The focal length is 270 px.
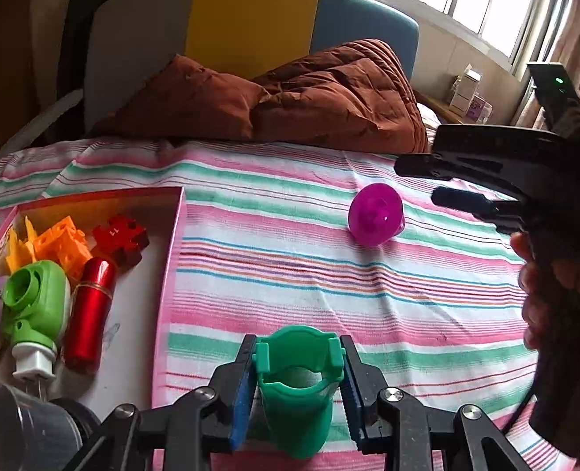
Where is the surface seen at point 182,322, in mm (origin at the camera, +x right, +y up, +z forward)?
(-67, -52, 151)

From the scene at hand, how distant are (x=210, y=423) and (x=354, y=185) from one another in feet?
0.94

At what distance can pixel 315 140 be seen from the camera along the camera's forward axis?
0.35 meters

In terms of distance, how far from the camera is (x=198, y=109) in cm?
28.6

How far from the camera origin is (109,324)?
137mm

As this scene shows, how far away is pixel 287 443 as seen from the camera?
101 millimetres

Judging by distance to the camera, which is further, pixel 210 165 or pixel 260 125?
pixel 260 125

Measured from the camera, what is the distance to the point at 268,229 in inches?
8.96

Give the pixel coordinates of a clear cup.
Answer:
[21,431]

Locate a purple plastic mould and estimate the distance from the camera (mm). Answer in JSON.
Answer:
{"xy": [375, 214], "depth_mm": 233}

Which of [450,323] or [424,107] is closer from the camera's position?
[450,323]

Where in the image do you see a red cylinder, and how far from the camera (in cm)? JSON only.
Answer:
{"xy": [89, 312], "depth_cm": 11.9}

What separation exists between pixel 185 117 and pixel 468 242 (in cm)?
37.8

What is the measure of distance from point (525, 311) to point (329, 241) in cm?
16.4

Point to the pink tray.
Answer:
[175,245]

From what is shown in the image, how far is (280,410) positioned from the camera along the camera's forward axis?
3.61 inches

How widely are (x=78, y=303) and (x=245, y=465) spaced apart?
0.13 metres

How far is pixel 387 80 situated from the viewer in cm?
42.5

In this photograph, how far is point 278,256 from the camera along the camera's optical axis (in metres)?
0.21

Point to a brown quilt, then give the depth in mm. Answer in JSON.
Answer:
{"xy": [290, 95], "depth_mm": 325}

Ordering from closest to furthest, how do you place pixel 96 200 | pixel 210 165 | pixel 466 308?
pixel 96 200 → pixel 466 308 → pixel 210 165

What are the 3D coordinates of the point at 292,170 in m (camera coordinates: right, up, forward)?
(0.003, 0.074, 0.304)

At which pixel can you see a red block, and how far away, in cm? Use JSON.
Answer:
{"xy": [120, 239], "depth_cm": 16.8}
